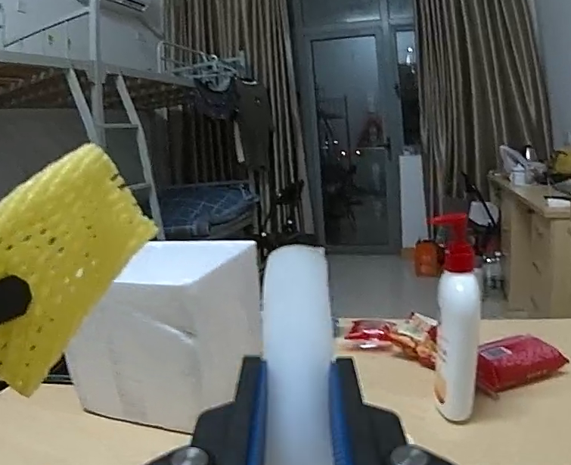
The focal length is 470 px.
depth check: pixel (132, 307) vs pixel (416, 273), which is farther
pixel (416, 273)
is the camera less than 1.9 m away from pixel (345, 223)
no
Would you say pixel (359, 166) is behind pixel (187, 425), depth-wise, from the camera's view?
yes
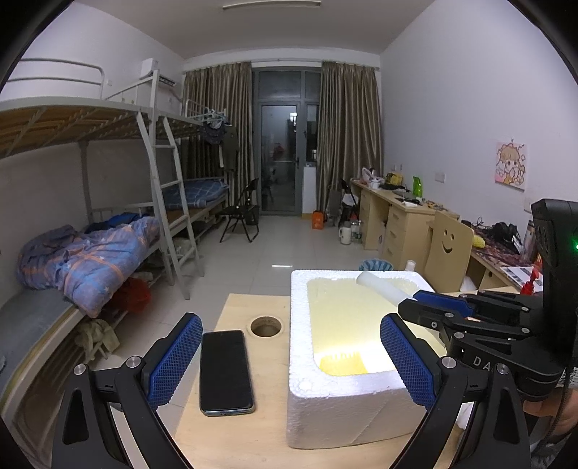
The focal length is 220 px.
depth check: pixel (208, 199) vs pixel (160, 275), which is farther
pixel (208, 199)
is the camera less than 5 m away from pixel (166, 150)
yes
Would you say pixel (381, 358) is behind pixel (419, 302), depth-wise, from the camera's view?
yes
